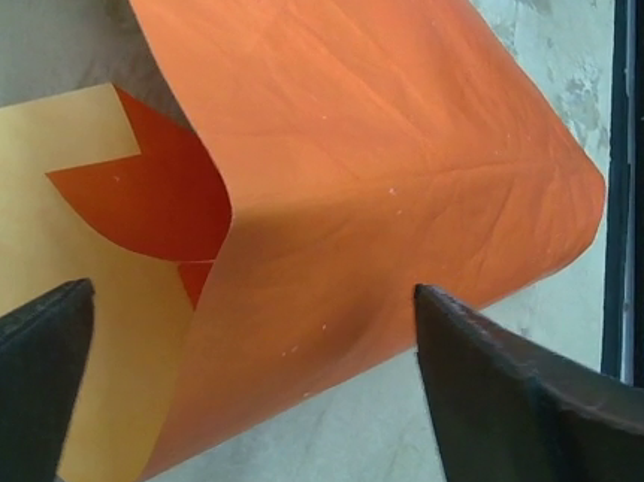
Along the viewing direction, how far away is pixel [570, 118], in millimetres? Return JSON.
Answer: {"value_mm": 427}
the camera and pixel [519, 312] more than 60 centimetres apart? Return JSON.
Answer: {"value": false}
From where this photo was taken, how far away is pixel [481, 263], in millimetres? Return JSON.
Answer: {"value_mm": 222}
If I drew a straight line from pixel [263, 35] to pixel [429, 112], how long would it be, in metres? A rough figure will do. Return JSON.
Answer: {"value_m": 0.06}
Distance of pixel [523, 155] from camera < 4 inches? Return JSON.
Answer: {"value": false}
